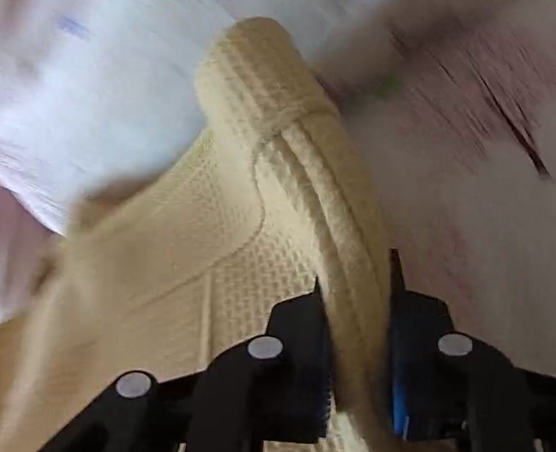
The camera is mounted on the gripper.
If I'm looking through this camera, how far away is the surface at (500, 194), in inches? Answer: 7.3 in.
distance from camera to the surface at (57, 164), in inches? Answer: 11.8 in.
Which of these two is further from the camera: the surface at (451, 385), the surface at (80, 50)? Answer: The surface at (80, 50).
Give me the depth of the surface at (99, 148). Measure in inches. Answer: 10.9 in.
Depth of the surface at (61, 80) from the viewer, in inches? Answer: 9.2 in.
